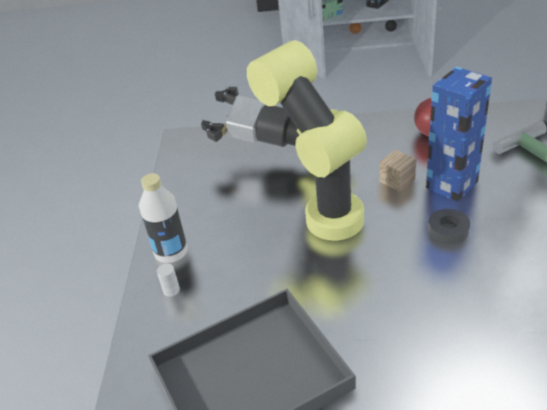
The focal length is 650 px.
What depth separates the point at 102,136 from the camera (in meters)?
2.758

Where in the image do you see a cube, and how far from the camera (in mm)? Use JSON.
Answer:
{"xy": [397, 170], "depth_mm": 1175}

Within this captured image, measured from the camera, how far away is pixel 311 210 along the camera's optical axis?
1135 mm

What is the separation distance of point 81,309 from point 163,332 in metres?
1.110

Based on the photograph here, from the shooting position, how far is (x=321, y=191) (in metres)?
1.085

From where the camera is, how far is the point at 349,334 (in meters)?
0.971

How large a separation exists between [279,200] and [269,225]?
71 mm

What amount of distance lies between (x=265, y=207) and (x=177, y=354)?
0.352m

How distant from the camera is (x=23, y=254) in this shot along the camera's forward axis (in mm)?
2244

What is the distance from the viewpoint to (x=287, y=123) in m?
1.237

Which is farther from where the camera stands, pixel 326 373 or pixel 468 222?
pixel 468 222

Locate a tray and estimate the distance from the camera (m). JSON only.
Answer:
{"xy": [255, 362], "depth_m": 0.946}

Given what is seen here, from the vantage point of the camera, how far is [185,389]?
92.2cm

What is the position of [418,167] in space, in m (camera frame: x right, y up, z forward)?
(0.277, 0.071, 1.249)

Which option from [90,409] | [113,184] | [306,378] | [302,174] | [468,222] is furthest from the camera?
[113,184]

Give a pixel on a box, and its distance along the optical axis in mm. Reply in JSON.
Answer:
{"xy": [457, 131], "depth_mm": 1077}

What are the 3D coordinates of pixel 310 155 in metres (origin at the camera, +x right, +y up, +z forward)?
(0.059, 0.078, 1.031)

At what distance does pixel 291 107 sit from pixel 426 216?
0.321 meters

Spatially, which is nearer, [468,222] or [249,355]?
[249,355]

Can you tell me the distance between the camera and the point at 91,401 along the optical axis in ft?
5.793
